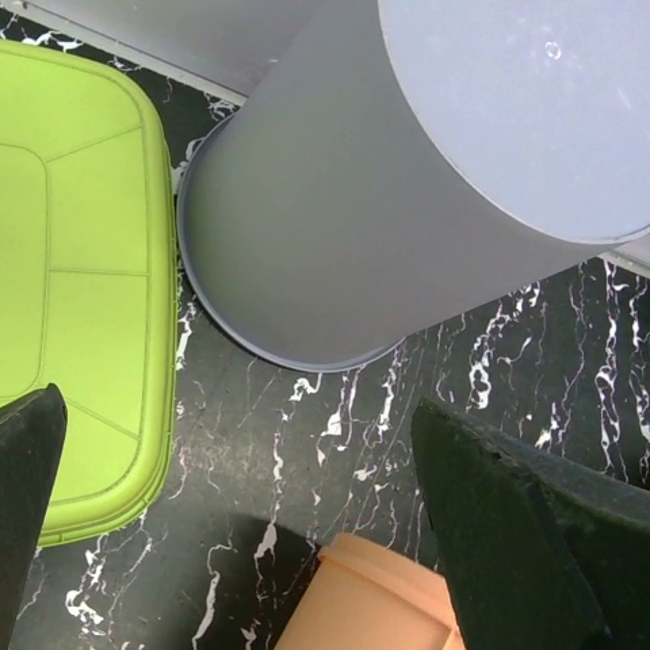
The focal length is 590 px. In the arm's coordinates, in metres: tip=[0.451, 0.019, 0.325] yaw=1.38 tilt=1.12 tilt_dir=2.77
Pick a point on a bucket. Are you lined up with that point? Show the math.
Bucket: pixel (374, 605)
Where the gripper would land, going straight down: (114, 435)
Error right in the image ≈ 0.133 m
Error up in the image ≈ -0.092 m
Image right, in the arm's axes = (cos(yaw), sin(yaw)) = (cos(1.38), sin(1.38)) = (0.190, 0.982)
Image up, in the arm's axes = (-sin(yaw), cos(yaw)) = (-0.982, 0.190)
Move = error right * image right + error up * image up = 0.133 * (0.190, 0.982) + (-0.092) * (-0.982, 0.190) = (0.116, 0.113) m
Target = tip + move = (0.451, 0.019) + (0.116, 0.113) = (0.567, 0.132) m
Length of the move = sqrt(0.116^2 + 0.113^2) = 0.162 m
Lined up (within 0.02 m)? 0.162 >= 0.02, so no
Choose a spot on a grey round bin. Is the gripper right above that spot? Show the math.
Grey round bin: pixel (458, 145)
Where the gripper would land, going straight down: (114, 435)
Error right in the image ≈ 0.109 m
Error up in the image ≈ 0.113 m
Image right, in the arm's axes = (cos(yaw), sin(yaw)) = (cos(1.38), sin(1.38)) = (0.190, 0.982)
Image up, in the arm's axes = (-sin(yaw), cos(yaw)) = (-0.982, 0.190)
Move = error right * image right + error up * image up = 0.109 * (0.190, 0.982) + 0.113 * (-0.982, 0.190) = (-0.090, 0.129) m
Target = tip + move = (0.451, 0.019) + (-0.090, 0.129) = (0.361, 0.148) m
Length of the move = sqrt((-0.090)^2 + 0.129^2) = 0.157 m
Lined up (within 0.02 m)? 0.157 >= 0.02, so no
